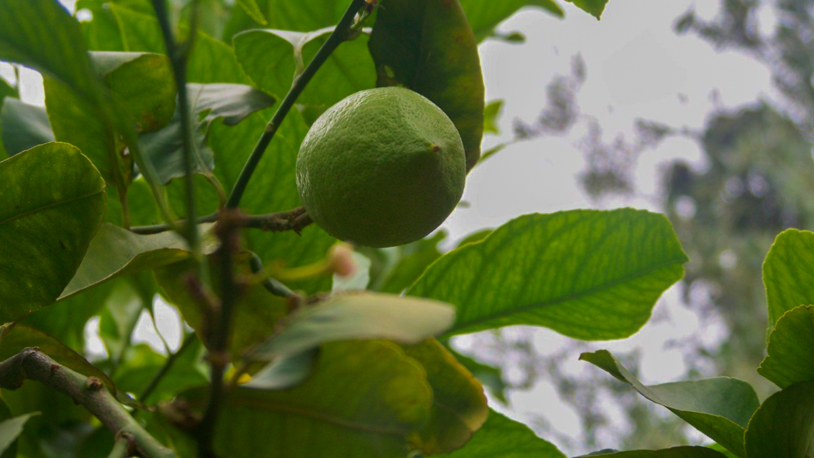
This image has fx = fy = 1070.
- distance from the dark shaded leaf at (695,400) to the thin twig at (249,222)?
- 16 cm
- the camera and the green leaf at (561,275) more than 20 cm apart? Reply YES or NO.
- YES
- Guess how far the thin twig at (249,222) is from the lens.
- 37 cm
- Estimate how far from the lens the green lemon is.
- 33 cm
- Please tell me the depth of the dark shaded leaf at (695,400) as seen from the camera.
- 36 cm
